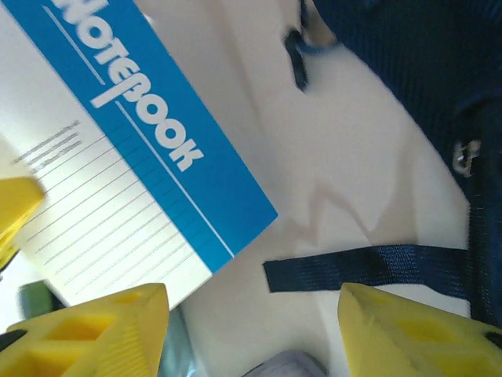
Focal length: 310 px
Which horizontal direction in the frame leads the notebook at (134, 157) to the loose navy strap at (369, 268)?
Options: right | left
right
would the gripper's fingertips end up beyond the notebook at (134, 157) after going 13 cm forward?
Options: No | Yes
Yes
Starting at the loose navy strap at (369, 268) in the picture, would you move down or up to reach the notebook at (134, 157)?
Options: down | up
up
